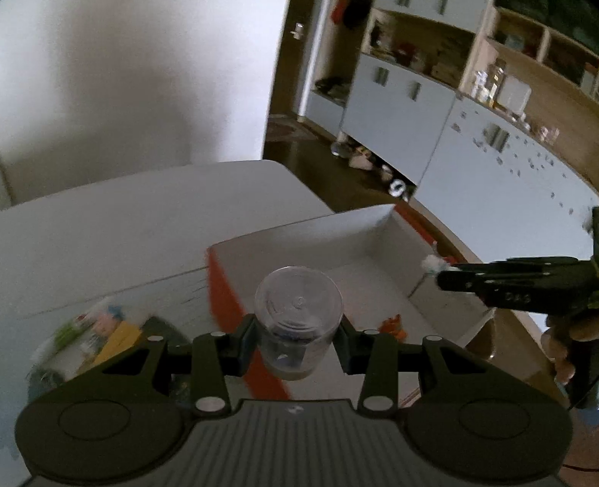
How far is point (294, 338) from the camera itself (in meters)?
0.113

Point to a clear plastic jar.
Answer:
(299,319)

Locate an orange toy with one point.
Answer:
(392, 326)

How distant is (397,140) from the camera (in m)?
2.007

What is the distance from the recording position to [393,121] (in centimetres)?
197.9

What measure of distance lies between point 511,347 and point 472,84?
65.92 inches

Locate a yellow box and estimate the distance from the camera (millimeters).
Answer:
(118,338), 247 millimeters

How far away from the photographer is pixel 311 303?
0.122 meters

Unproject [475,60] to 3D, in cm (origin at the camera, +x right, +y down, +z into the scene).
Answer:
(113.0, -117.6, 128.4)

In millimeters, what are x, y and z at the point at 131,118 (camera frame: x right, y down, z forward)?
(-665, -501, 914)

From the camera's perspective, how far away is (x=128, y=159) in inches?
40.20

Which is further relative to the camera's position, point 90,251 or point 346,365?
point 90,251

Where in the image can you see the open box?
(221, 298)

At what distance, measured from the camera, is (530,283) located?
15.7 centimetres

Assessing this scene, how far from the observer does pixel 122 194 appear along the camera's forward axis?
457mm

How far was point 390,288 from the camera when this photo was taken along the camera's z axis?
41.7 cm

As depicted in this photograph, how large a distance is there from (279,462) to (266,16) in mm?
1302

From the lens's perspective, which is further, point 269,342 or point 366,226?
point 366,226

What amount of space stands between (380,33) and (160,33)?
196.4 cm

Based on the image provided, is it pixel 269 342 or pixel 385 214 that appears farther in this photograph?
pixel 385 214

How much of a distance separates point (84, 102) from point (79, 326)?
0.968 m
